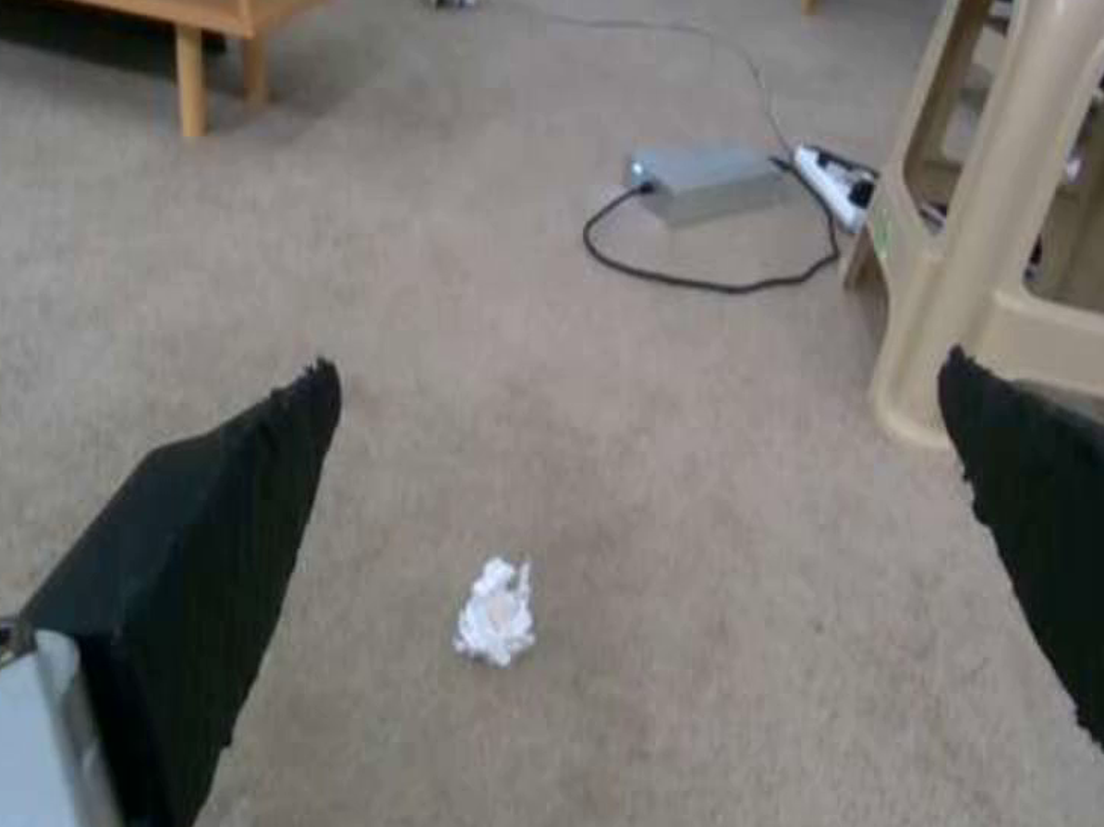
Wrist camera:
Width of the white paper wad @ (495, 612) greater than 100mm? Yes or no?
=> no
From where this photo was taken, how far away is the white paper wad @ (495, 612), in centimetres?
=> 56.3cm
